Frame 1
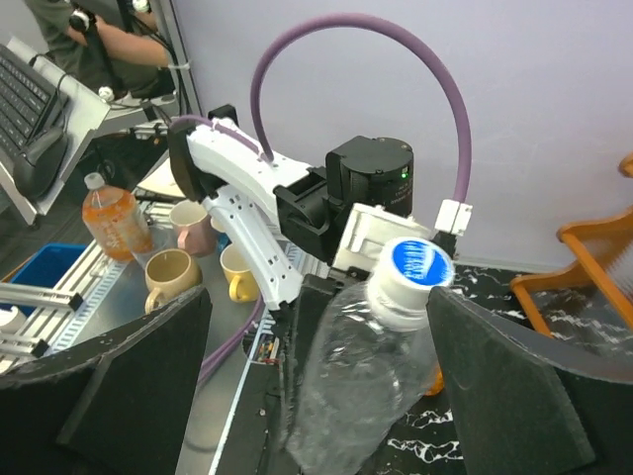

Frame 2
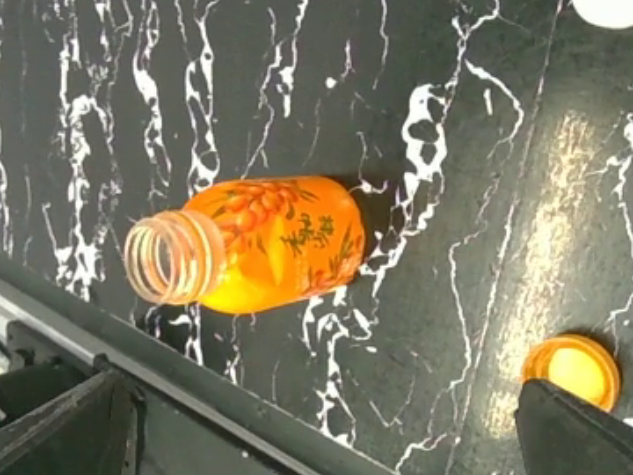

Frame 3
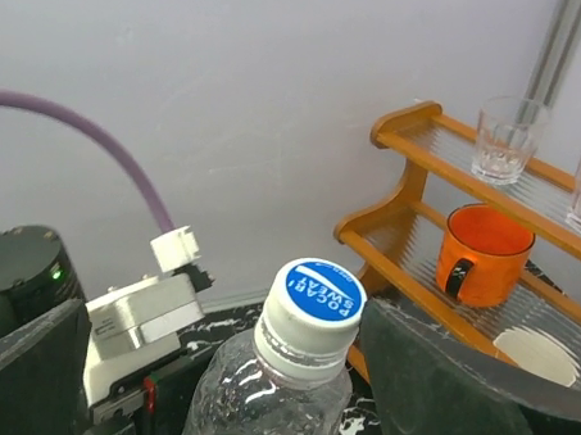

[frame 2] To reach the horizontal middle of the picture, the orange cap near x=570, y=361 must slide left.
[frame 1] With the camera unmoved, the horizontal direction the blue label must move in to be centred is left.
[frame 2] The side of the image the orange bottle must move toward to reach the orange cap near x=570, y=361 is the right.
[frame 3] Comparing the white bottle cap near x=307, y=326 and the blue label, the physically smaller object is the blue label.
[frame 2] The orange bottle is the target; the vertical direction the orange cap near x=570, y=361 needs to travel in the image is up.
